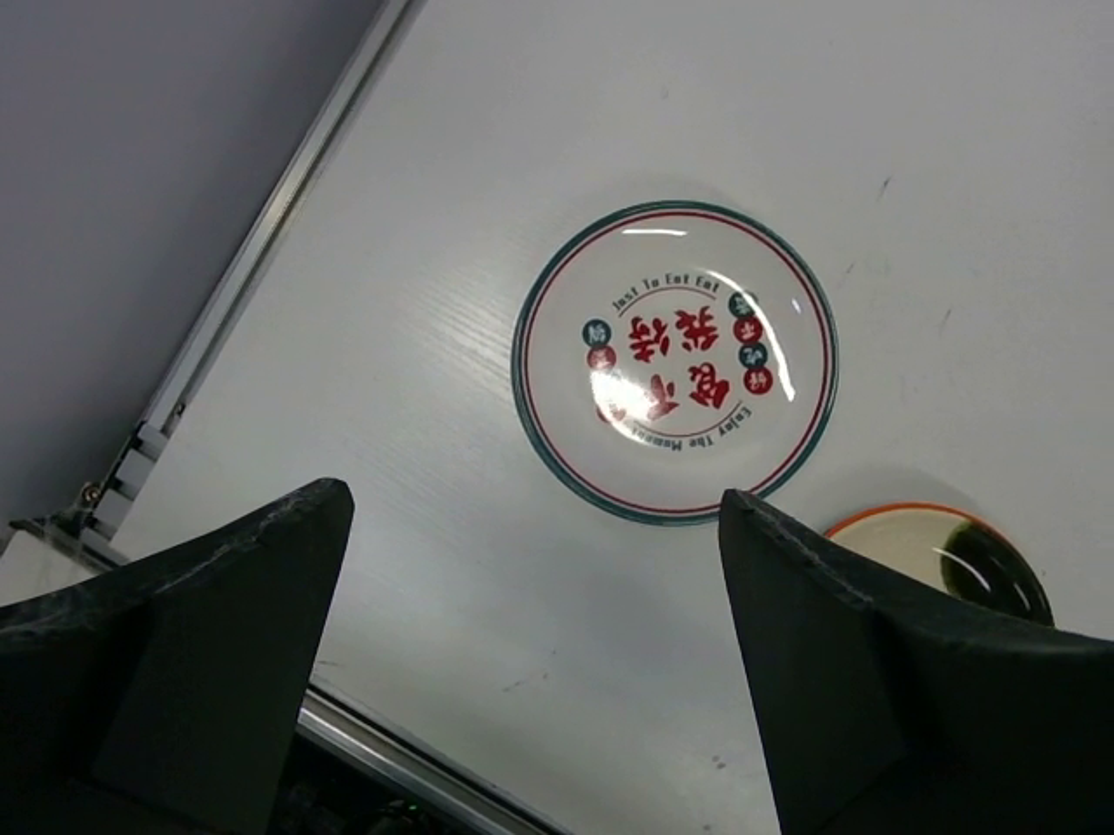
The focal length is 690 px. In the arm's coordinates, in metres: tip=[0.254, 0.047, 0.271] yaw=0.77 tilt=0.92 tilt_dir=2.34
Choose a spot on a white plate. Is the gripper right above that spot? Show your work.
White plate: at (674, 360)
Going straight down, the gripper lands at: (551, 471)
Gap right in the picture ≈ 0.070 m
Gap up in the picture ≈ 0.063 m
Picture right, in the arm's axes = (cos(yaw), sin(yaw)) = (cos(0.77), sin(0.77)) = (0.718, 0.696)
Picture up, in the arm's axes = (-sin(yaw), cos(yaw)) = (-0.696, 0.718)
Move = gap right * picture right + gap up * picture up = 0.070 * (0.718, 0.696) + 0.063 * (-0.696, 0.718) = (0.006, 0.094) m
Target = tip + move = (0.254, 0.047) + (0.006, 0.094) = (0.260, 0.141) m
Length of the move = sqrt(0.006^2 + 0.094^2) = 0.094 m
Lined up (within 0.02 m)? 0.094 >= 0.02, so no
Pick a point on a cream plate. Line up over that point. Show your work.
Cream plate: at (949, 557)
Going straight down, the gripper lands at: (551, 471)
Gap right in the picture ≈ 0.229 m
Gap up in the picture ≈ -0.048 m
Picture right, in the arm's axes = (cos(yaw), sin(yaw)) = (cos(0.77), sin(0.77)) = (0.718, 0.696)
Picture up, in the arm's axes = (-sin(yaw), cos(yaw)) = (-0.696, 0.718)
Move = gap right * picture right + gap up * picture up = 0.229 * (0.718, 0.696) + (-0.048) * (-0.696, 0.718) = (0.198, 0.125) m
Target = tip + move = (0.254, 0.047) + (0.198, 0.125) = (0.452, 0.172) m
Length of the move = sqrt(0.198^2 + 0.125^2) = 0.234 m
Lined up to begin with (within 0.02 m)? 0.234 >= 0.02, so no
